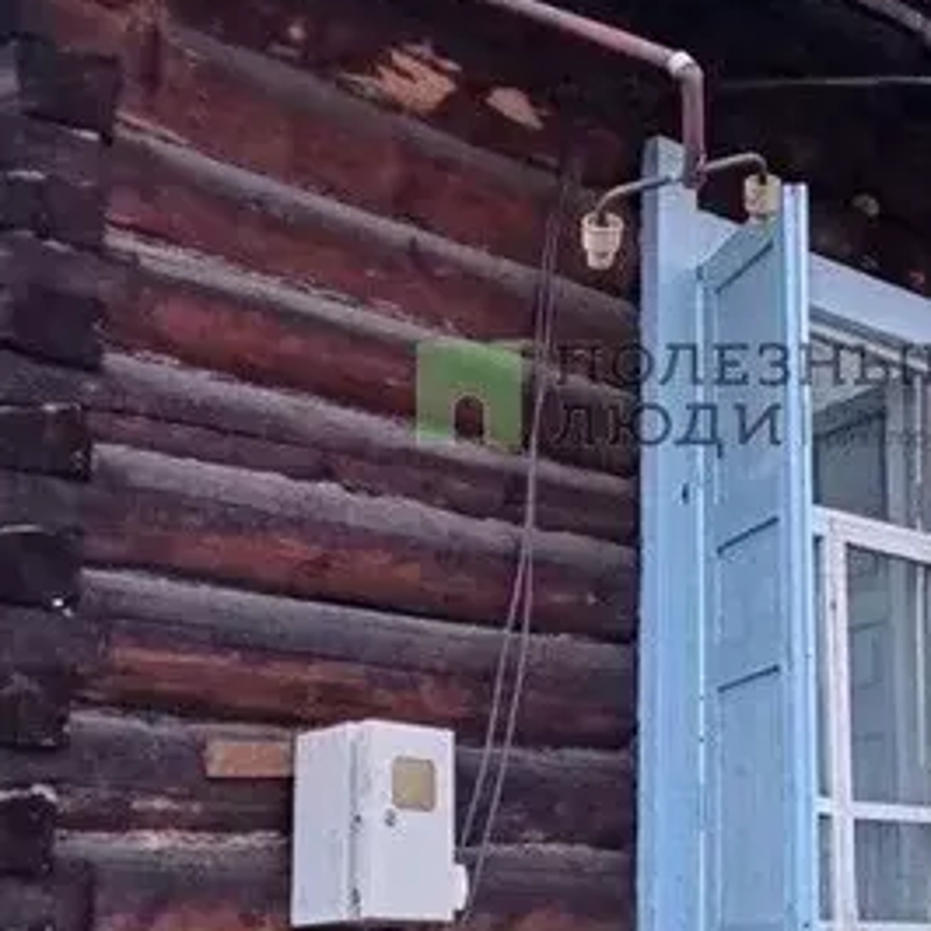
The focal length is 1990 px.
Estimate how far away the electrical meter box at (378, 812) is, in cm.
323.2
